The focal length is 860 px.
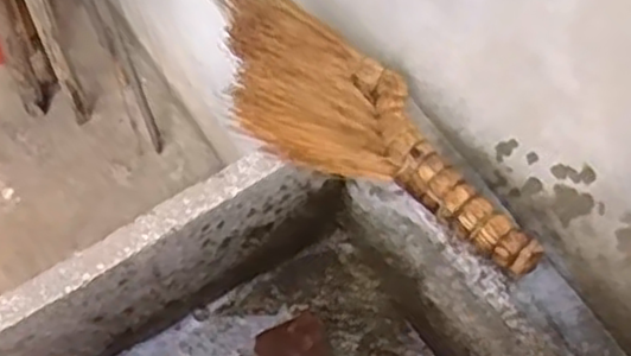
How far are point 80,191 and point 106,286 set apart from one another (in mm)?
913

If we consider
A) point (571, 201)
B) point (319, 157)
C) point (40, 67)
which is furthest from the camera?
point (40, 67)

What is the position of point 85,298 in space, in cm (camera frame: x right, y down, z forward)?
(-18.9, 9.9, 70.4)

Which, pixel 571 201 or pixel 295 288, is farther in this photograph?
pixel 295 288

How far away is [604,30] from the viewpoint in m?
0.51

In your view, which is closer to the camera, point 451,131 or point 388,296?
point 451,131

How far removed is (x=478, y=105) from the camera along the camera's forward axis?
0.68m

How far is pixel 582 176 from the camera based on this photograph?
23.66 inches

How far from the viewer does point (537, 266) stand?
2.238 feet

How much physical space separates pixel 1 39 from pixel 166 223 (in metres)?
0.94

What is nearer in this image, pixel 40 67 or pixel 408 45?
pixel 408 45

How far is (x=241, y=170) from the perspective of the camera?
0.73 m

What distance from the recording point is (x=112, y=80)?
1689 mm

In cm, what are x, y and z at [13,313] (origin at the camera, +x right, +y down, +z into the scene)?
(-23.6, 10.6, 66.3)

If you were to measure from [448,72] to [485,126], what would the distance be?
0.169ft

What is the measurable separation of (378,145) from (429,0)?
0.397 feet

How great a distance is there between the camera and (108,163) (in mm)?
1605

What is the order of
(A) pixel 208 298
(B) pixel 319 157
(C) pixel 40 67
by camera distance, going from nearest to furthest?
(B) pixel 319 157, (A) pixel 208 298, (C) pixel 40 67

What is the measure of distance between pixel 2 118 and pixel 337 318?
0.99 meters

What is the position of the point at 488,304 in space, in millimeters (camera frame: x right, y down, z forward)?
(136, 99, 683)

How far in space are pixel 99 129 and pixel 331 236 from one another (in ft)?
2.98

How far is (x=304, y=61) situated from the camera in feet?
2.46

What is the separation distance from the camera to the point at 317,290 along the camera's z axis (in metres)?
0.90
